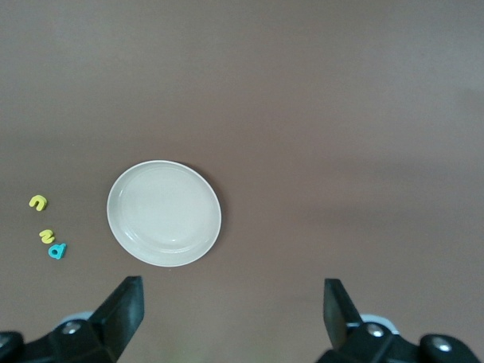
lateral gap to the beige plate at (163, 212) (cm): left 15
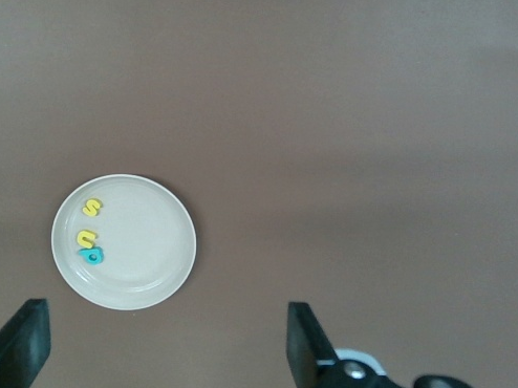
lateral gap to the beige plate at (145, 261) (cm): left 6
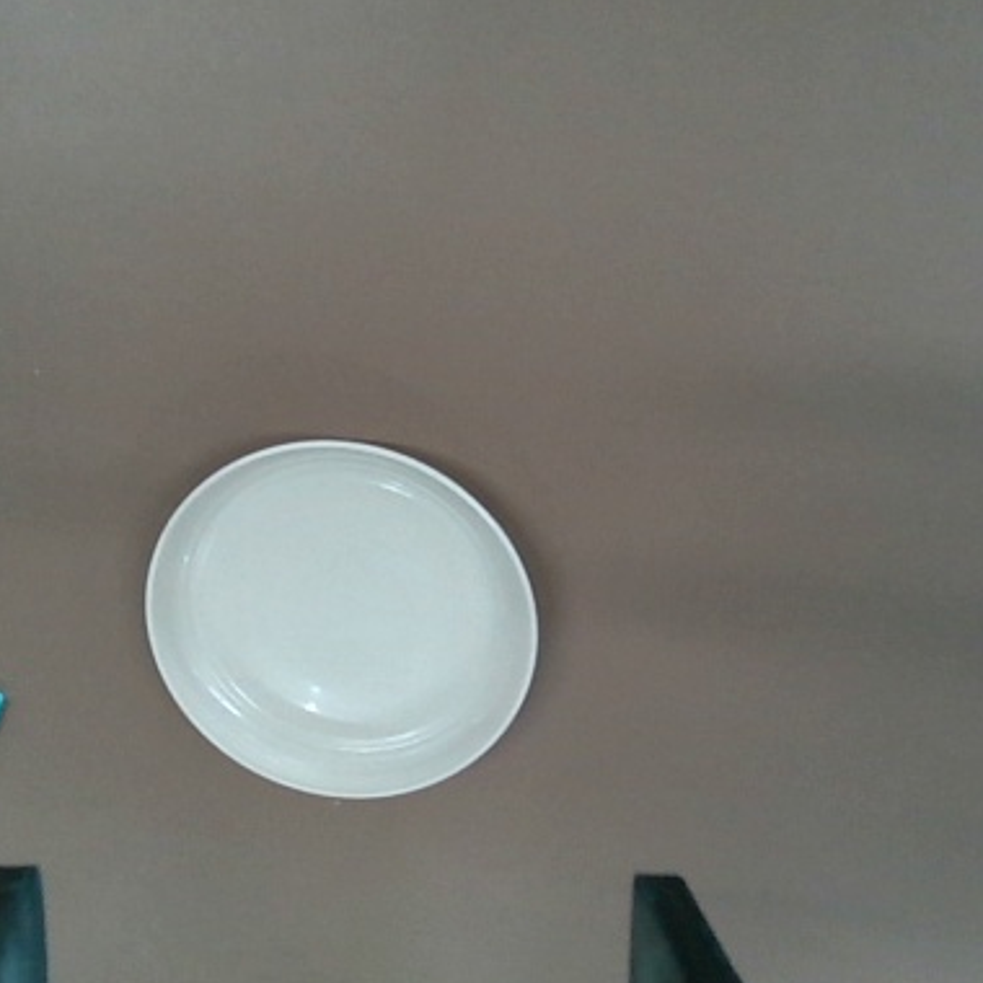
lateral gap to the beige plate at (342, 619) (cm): left 2
